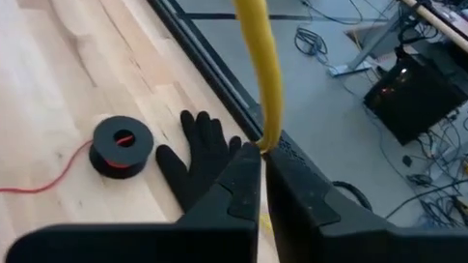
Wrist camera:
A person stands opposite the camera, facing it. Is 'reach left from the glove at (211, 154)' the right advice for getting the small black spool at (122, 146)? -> no
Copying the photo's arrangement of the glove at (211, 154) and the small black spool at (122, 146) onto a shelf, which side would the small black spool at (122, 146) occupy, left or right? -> left
